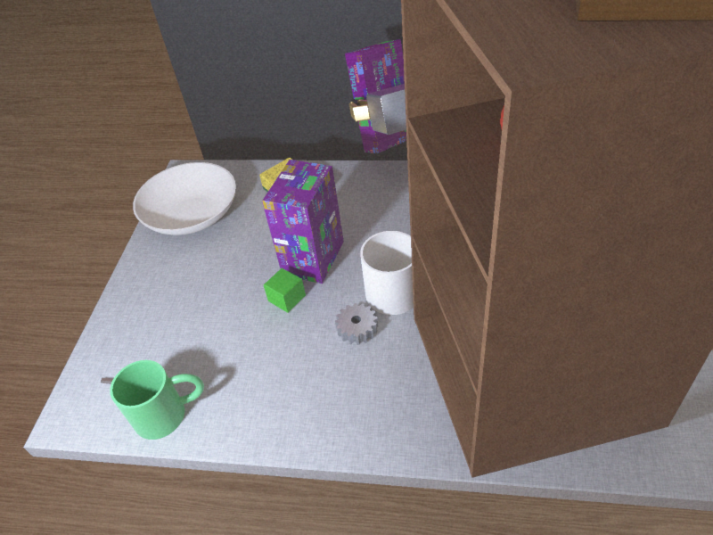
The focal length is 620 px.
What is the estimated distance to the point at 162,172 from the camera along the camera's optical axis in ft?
3.63

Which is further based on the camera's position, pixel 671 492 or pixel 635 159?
pixel 671 492

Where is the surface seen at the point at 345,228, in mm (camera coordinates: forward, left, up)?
(1026, 18, 64)

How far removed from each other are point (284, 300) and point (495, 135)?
0.42 meters

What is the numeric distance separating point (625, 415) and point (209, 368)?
530 millimetres

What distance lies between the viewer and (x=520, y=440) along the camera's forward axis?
2.233 ft

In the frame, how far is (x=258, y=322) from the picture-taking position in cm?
91.0

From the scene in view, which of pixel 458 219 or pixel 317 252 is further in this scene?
pixel 317 252

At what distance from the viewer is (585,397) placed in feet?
2.10

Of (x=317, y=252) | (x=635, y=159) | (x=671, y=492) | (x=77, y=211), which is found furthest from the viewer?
(x=77, y=211)

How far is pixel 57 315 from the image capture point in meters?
1.95

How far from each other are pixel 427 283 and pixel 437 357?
100 millimetres

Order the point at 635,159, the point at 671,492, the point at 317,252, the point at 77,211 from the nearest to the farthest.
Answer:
the point at 635,159 → the point at 671,492 → the point at 317,252 → the point at 77,211

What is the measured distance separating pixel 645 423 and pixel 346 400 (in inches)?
14.14

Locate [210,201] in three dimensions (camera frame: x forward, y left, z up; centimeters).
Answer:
(109.7, 25.7, 11.5)

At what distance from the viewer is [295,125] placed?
1291 millimetres

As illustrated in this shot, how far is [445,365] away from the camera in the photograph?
822 mm

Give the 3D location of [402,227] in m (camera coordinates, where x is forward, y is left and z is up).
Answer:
(1.015, -0.075, 0.065)

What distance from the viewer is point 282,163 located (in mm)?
1106

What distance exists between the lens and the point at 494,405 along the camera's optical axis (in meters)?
0.61

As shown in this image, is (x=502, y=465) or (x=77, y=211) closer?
(x=502, y=465)

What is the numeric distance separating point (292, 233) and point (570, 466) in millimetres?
467

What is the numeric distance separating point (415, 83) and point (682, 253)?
284 millimetres
